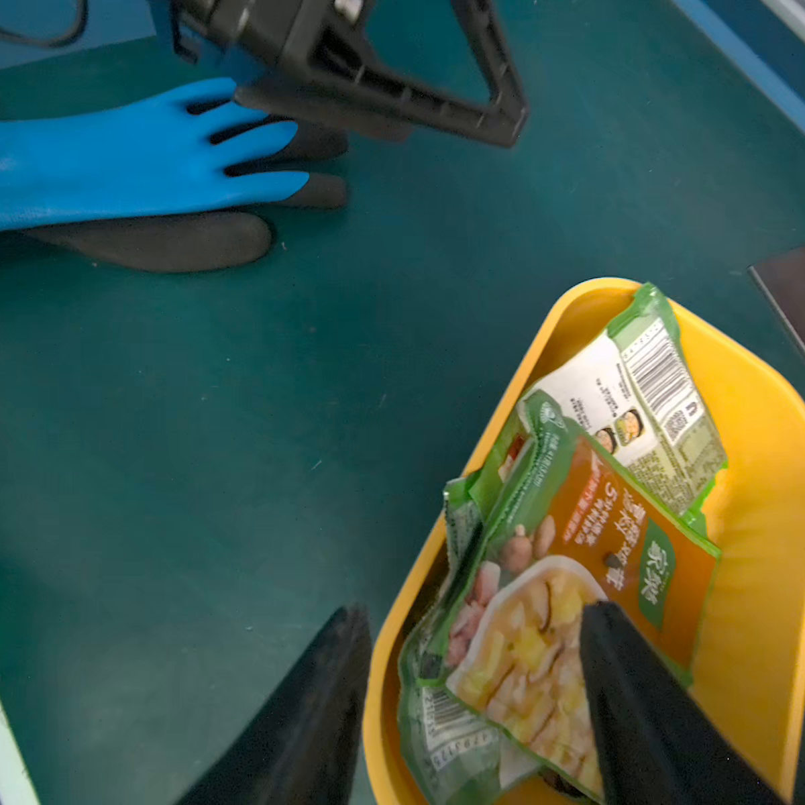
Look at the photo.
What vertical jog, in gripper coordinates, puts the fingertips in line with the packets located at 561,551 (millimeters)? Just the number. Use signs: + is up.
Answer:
-62
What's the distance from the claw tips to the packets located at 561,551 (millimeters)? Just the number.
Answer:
111
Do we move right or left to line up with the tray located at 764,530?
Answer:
right
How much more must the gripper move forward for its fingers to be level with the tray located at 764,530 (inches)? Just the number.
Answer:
5.1
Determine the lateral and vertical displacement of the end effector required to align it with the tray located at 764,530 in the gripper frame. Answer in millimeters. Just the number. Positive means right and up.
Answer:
(165, -95)
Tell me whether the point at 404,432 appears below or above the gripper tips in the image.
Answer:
above
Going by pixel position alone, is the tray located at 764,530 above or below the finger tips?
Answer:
above
